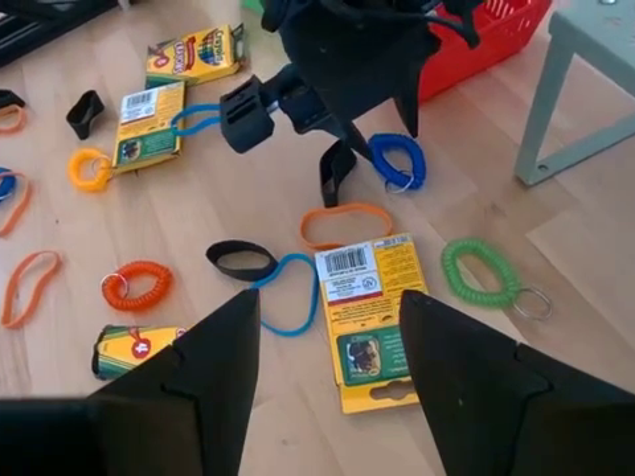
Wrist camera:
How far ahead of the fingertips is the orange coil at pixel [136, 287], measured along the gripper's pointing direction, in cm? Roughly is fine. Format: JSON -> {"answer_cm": 22}
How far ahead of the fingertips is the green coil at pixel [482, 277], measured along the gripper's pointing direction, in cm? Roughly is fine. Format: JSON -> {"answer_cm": 17}
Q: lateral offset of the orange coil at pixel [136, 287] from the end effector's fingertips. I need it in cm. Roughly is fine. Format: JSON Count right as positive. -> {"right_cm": -14}
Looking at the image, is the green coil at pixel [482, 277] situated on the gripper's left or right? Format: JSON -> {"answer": "right"}
